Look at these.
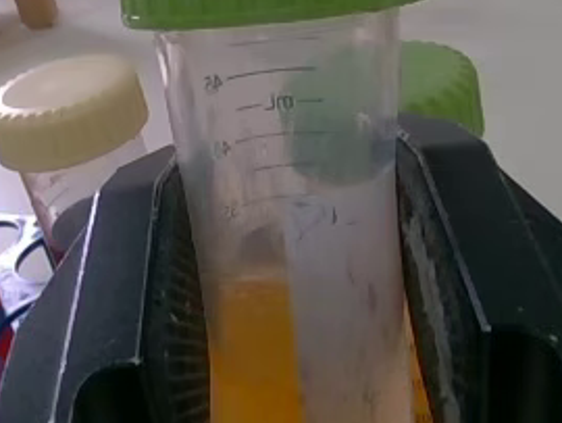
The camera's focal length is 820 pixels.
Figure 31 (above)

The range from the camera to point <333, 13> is 3.0 in.
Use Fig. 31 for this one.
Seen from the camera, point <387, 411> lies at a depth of 4.0 in.
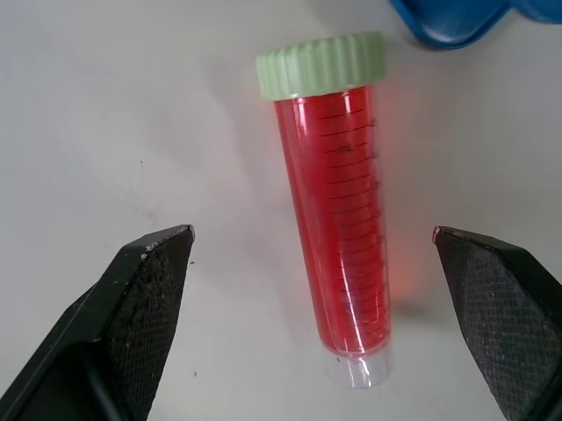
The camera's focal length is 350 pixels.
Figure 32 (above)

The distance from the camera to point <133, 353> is 2.5 in.
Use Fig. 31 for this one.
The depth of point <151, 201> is 3.5 in.
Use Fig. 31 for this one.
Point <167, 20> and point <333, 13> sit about 0.6 in from each other.
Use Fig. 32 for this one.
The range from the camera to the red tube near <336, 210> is 4.0 in.
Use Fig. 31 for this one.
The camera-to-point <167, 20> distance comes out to 3.0 in.
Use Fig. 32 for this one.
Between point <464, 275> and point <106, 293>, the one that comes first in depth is point <106, 293>.
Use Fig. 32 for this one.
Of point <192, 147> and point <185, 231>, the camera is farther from point <192, 147>.
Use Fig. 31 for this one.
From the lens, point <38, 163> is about 6.9 in away.
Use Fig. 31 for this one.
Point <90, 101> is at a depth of 6.9 in.
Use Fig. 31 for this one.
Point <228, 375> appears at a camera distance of 3.8 in.
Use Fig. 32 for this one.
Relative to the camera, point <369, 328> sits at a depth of 4.8 in.
